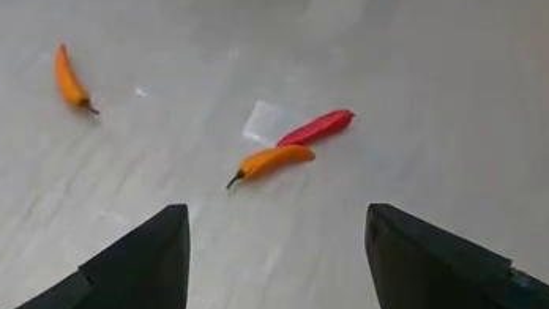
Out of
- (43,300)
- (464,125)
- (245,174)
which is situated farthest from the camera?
(464,125)

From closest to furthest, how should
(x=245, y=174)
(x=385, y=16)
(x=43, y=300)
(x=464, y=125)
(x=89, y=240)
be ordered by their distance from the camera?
1. (x=43, y=300)
2. (x=89, y=240)
3. (x=245, y=174)
4. (x=464, y=125)
5. (x=385, y=16)

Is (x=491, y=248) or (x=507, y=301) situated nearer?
(x=507, y=301)

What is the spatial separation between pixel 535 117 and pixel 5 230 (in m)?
0.37

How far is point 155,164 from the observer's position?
327 millimetres

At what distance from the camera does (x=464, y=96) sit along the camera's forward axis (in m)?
0.39

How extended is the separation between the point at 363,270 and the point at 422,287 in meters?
0.24

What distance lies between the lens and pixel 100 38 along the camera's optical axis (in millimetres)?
368

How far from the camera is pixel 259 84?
1.206ft

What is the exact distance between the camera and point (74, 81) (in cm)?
33.6

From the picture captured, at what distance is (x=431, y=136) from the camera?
0.37 m

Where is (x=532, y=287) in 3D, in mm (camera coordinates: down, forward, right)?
(18, 72, 34)

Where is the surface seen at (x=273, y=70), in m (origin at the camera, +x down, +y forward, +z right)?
(-0.062, 0.376, -0.002)

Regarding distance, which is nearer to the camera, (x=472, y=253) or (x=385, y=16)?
(x=472, y=253)

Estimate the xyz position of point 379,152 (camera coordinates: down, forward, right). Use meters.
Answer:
(-0.002, 0.356, 0.070)

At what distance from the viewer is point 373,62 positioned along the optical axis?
0.39 m

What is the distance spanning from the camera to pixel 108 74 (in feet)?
1.16

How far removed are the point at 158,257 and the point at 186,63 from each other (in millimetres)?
304

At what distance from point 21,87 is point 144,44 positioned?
0.301 ft

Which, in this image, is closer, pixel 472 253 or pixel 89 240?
pixel 472 253

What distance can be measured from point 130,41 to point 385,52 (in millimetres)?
193

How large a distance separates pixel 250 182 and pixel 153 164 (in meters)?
0.06

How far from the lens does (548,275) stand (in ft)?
1.08
